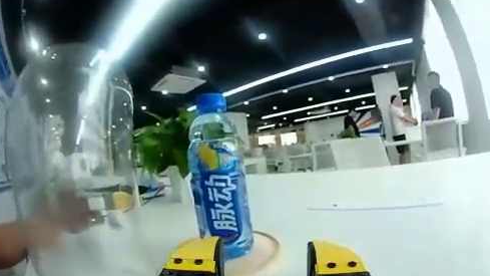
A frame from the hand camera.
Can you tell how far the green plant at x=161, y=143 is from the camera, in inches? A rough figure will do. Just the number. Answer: 22
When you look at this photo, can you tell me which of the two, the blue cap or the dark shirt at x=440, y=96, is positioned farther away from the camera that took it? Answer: dark shirt
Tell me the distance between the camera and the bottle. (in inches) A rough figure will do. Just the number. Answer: 9
